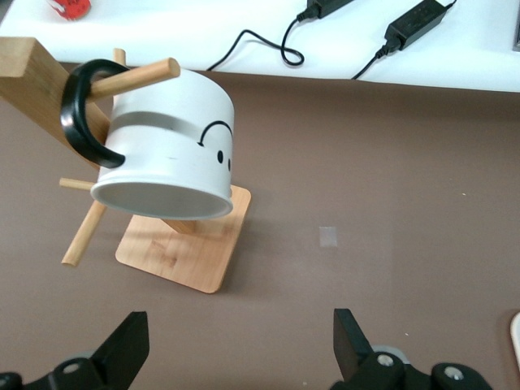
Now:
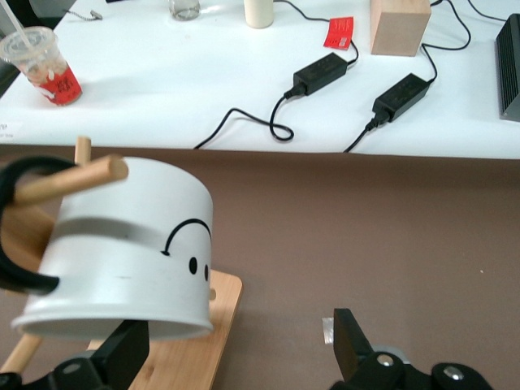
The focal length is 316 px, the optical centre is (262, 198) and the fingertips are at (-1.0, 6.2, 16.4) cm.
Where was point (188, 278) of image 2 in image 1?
[216, 165]
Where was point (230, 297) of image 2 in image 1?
[240, 206]
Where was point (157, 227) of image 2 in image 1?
[194, 124]
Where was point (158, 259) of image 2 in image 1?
[196, 148]
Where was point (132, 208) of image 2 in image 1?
[175, 107]
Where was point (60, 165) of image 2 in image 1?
[118, 68]
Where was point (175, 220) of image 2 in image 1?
[207, 120]
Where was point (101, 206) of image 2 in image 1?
[151, 104]
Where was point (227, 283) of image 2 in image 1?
[237, 194]
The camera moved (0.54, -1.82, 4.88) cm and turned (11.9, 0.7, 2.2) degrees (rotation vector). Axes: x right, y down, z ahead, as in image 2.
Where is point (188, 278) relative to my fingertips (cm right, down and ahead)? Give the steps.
In image 1: (216, 165)
Lens distortion: small
With the camera's turn undone = (216, 165) rotated by (-11.9, -0.7, -2.2) degrees = (212, 233)
Shift in y = 233 - 278 = -45 px
Pixels from centre = 233 - 198 = 35 px
Depth = (focal length × move down - pixels from centre × move ahead) / shift = (316 × (-1.82) - 35 × 4.88) / (-45) = (-575.12 - 170.8) / (-45) = -745.92 / (-45) = 16.6 cm
Right of the camera = (x - centre x) × depth / focal length = (188 - 262) × 16.6 / 316 = -3.9 cm
Down from the camera = (y - centre y) × depth / focal length = (278 - 198) × 16.6 / 316 = 4.2 cm
Offset = (right, down, depth) - fingertips = (-3.9, 4.2, 16.6) - (-1.0, 6.2, 16.4) = (-2.9, -2.0, 0.2) cm
Would closing now pinch that exact spot? no
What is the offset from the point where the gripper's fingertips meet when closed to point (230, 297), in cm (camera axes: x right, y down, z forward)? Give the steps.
In image 1: (240, 206)
Lens distortion: small
With the camera's turn undone = (240, 206) rotated by (-11.9, -0.7, -2.2) degrees = (237, 274)
Shift in y = 274 - 297 = -23 px
Pixels from centre = 274 - 198 = 76 px
Depth = (focal length × move down - pixels from centre × move ahead) / shift = (316 × (-1.82) - 76 × 4.88) / (-23) = (-575.12 - 370.88) / (-23) = -946 / (-23) = 41.1 cm
Right of the camera = (x - centre x) × depth / focal length = (230 - 262) × 41.1 / 316 = -4.2 cm
Down from the camera = (y - centre y) × depth / focal length = (297 - 198) × 41.1 / 316 = 12.9 cm
Offset = (right, down, depth) - fingertips = (-4.2, 12.9, 41.1) - (-1.0, 6.2, 16.4) = (-3.2, 6.7, 24.7) cm
Would closing now pinch that exact spot? no
